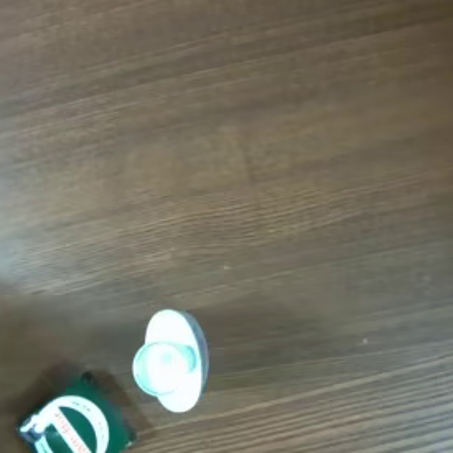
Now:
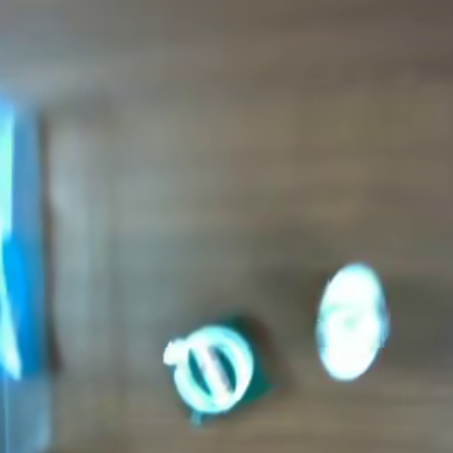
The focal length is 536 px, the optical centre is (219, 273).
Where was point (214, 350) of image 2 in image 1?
[69, 413]
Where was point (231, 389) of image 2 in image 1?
[93, 447]
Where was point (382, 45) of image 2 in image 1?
[168, 106]
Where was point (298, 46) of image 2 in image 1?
[94, 117]
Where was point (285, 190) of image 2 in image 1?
[108, 248]
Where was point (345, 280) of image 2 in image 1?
[158, 322]
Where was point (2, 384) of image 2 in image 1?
out of view
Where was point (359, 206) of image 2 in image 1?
[177, 250]
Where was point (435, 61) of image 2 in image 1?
[215, 114]
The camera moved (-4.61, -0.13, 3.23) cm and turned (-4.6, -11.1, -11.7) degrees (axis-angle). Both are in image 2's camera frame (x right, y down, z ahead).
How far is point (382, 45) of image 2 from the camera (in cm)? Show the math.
Match in image 1: (168, 106)
Lens distortion: small
With the camera's turn undone = (168, 106) rotated by (4.6, 11.1, 11.7) degrees = (312, 60)
Disparity in x = 312 - 382 = -70 px
Pixels from centre = 312 - 219 = 93 px
Depth = (focal length × move right - pixels from centre × move ahead) / disparity = (536 × (-4.61) - 93 × 3.23) / (-70) = (-2470.96 - 300.39) / (-70) = -2771.35 / (-70) = 39.6 cm
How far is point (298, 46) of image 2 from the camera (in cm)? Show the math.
Match in image 1: (94, 117)
Lens distortion: small
With the camera's turn undone = (94, 117) rotated by (4.6, 11.1, 11.7) degrees = (236, 61)
Disparity in x = 236 - 298 = -62 px
Pixels from centre = 236 - 219 = 17 px
Depth = (focal length × move right - pixels from centre × move ahead) / disparity = (536 × (-4.61) - 17 × 3.23) / (-62) = (-2470.96 - 54.91) / (-62) = -2525.87 / (-62) = 40.7 cm
